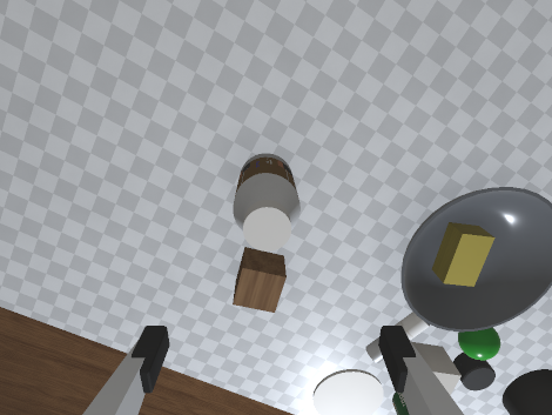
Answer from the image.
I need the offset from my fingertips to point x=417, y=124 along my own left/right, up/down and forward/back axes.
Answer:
Right 12.1 cm / up 3.2 cm / forward 22.1 cm.
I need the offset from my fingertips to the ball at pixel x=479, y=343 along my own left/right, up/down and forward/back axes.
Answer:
Right 20.6 cm / down 17.9 cm / forward 18.6 cm.
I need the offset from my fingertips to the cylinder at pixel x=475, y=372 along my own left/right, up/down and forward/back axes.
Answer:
Right 21.6 cm / down 22.7 cm / forward 19.4 cm.
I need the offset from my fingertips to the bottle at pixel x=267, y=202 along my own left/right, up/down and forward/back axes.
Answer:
Left 0.5 cm / up 0.1 cm / forward 11.7 cm.
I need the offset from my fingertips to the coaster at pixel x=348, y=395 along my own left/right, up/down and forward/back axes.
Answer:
Right 8.5 cm / down 28.2 cm / forward 21.2 cm.
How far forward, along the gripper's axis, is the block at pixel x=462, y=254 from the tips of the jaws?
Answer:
About 19.1 cm.
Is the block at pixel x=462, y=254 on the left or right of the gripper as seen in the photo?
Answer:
Right.
